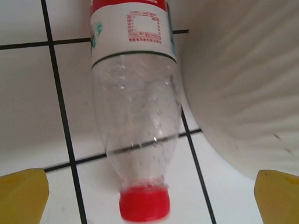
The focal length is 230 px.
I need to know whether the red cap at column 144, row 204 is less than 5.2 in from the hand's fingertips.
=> yes
